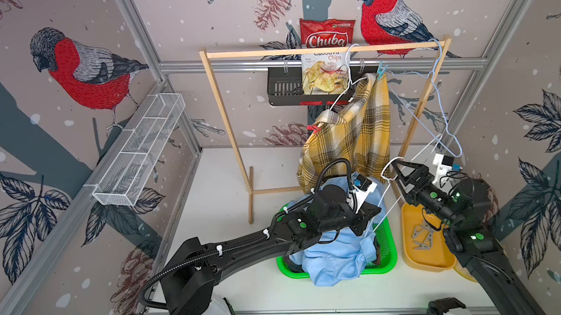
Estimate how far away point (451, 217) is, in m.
0.583
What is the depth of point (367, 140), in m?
0.970
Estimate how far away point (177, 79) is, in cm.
99.9
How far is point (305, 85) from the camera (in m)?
0.910
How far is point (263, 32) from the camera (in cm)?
88.8
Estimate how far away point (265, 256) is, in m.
0.515
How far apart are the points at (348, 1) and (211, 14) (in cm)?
44.0
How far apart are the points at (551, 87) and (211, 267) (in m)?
0.976
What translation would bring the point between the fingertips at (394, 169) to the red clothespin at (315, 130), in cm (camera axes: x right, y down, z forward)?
-21.6, -10.5, -1.4
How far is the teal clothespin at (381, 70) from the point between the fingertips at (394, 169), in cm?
31.7
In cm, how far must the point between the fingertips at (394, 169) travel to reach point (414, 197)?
10.7
